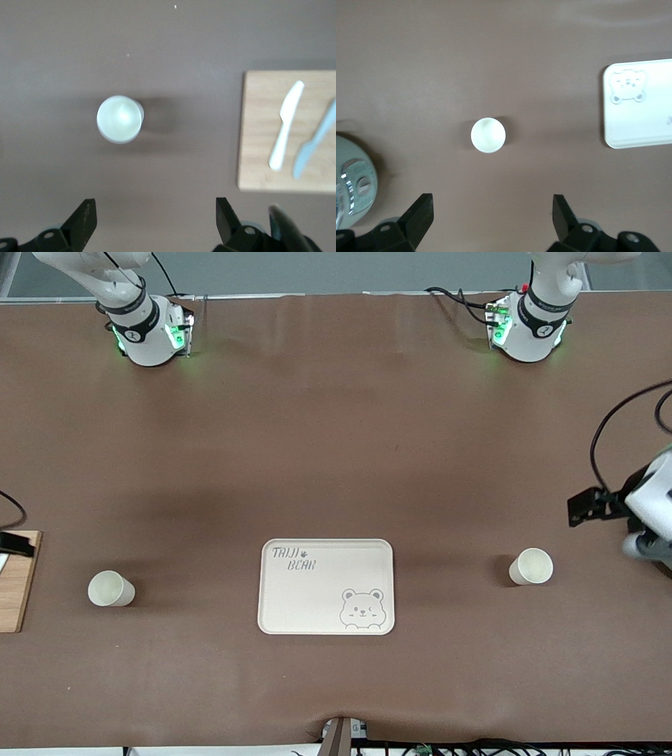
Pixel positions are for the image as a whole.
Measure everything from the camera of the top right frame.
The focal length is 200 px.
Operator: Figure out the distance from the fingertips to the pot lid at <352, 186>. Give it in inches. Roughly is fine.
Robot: Distance is 16in.
